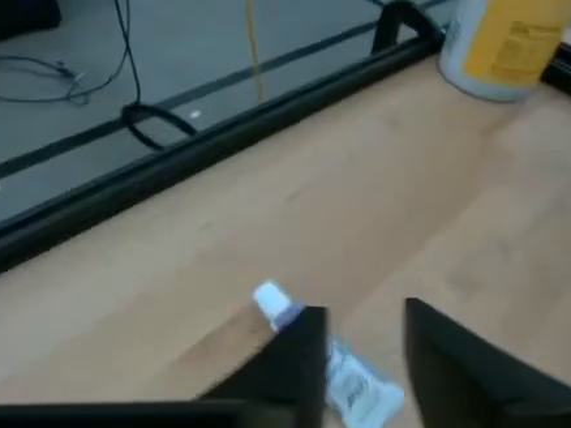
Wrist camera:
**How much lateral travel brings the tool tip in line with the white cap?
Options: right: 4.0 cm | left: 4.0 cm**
left: 4.0 cm

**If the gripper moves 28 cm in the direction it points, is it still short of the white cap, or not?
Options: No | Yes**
No

